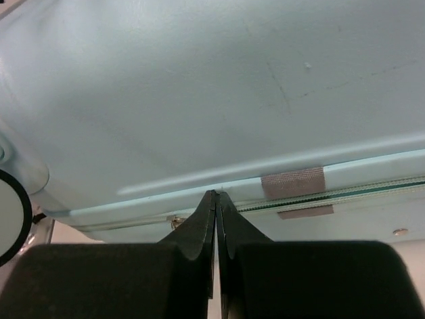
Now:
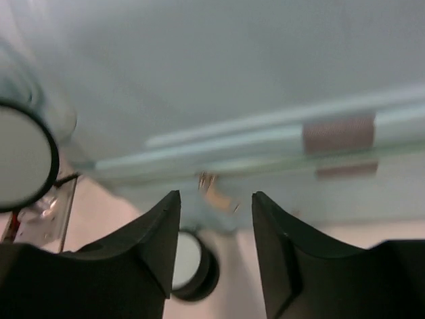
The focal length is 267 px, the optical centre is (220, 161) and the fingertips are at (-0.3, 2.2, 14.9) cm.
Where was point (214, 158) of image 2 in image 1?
[185, 204]
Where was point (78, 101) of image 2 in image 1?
[51, 160]
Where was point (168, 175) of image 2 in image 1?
[141, 220]
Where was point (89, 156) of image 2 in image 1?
[64, 205]
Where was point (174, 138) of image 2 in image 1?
[146, 189]
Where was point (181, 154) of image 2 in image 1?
[152, 203]
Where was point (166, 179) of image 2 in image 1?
[139, 224]
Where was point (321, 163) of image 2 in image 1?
[282, 205]
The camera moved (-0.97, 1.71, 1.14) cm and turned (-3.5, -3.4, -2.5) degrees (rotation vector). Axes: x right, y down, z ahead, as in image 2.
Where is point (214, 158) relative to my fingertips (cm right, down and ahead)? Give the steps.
In image 1: (185, 204)
Lens distortion: small
With the camera's turn undone = (185, 204) rotated by (3.5, 3.4, 2.5) degrees = (200, 186)
Parallax in y = 186 − 158 = 28 px
Pixels from centre = 186 − 161 = 25 px
Depth = (focal length × move down − pixels from centre × move ahead) ÷ parallax = (267 × 1.71 − 25 × 1.14) ÷ 28 = (456.57 − 28.5) ÷ 28 = 428.07 ÷ 28 = 15.3 cm
Right of the camera = (x − centre x) × depth ÷ focal length = (214 − 220) × 15.3 ÷ 267 = -0.3 cm
Down from the camera = (y − centre y) × depth ÷ focal length = (158 − 161) × 15.3 ÷ 267 = -0.2 cm
From the fingertips = (right, down, depth) − fingertips = (-0.3, -0.2, 15.3) − (-0.3, 2.2, 14.9) = (0.0, -2.4, 0.4) cm
Would the fingertips close on that exact spot? no
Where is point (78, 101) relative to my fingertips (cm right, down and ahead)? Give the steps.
In image 1: (51, 160)
Lens distortion: small
With the camera's turn undone = (51, 160) rotated by (3.5, 3.4, 2.5) degrees = (73, 137)
Parallax in y = 137 − 101 = 36 px
Pixels from centre = 137 − 161 = -24 px
Depth = (focal length × move down − pixels from centre × move ahead) ÷ parallax = (267 × 1.71 − (-24) × 1.14) ÷ 36 = (456.57 − (-27.36)) ÷ 36 = 483.93 ÷ 36 = 13.4 cm
Right of the camera = (x − centre x) × depth ÷ focal length = (78 − 220) × 13.4 ÷ 267 = -7.1 cm
Down from the camera = (y − centre y) × depth ÷ focal length = (101 − 161) × 13.4 ÷ 267 = -3.0 cm
From the fingertips = (right, down, depth) − fingertips = (-7.1, -3.0, 13.4) − (-0.3, 2.2, 14.9) = (-6.8, -5.2, -1.5) cm
Would the fingertips close on that exact spot? no
